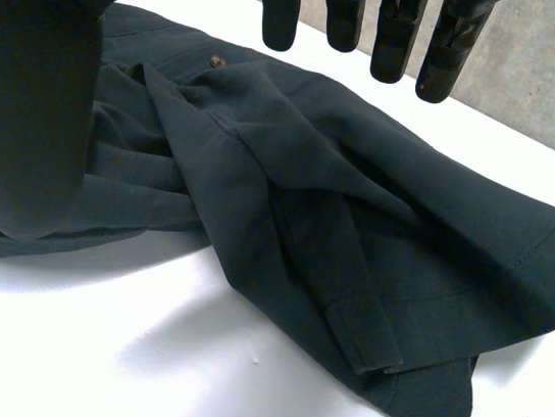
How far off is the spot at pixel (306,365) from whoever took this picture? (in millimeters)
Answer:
201 mm, roughly.
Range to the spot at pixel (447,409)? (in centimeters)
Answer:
I'd say 19.5 cm.
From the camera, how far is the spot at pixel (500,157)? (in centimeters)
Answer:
Around 53.3 cm.
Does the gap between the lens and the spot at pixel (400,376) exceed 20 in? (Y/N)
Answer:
N
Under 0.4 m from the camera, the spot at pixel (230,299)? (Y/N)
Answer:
Y
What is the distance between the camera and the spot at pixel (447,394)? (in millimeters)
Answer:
Estimated at 199 mm.
